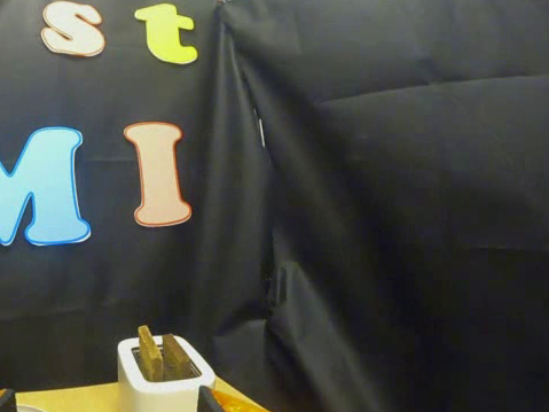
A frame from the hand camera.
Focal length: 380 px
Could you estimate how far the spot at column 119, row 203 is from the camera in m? about 0.839 meters
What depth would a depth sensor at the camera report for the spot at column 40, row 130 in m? about 0.713 meters
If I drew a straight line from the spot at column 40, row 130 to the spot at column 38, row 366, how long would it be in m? about 0.657 meters
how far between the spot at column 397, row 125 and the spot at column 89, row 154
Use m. about 0.746 meters
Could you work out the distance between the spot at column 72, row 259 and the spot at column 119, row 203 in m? about 0.199 meters
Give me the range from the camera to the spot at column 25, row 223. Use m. about 0.667 meters
